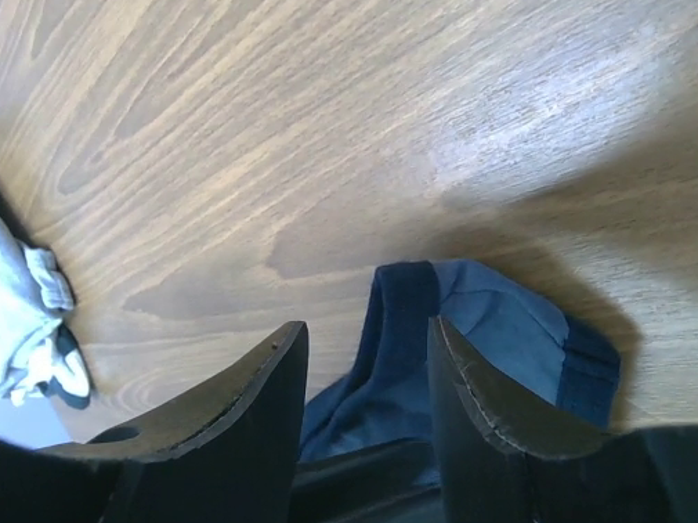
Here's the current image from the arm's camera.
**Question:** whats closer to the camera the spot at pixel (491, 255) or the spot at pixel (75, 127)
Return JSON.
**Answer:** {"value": "spot at pixel (491, 255)"}

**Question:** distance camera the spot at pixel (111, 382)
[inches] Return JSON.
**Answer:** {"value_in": 19.5}

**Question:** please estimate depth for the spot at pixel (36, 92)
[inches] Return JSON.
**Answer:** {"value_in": 14.0}

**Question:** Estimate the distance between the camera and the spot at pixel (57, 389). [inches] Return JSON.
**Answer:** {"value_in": 21.1}

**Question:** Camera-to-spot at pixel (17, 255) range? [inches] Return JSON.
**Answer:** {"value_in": 18.0}

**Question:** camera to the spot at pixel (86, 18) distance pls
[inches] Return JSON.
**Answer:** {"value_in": 11.1}

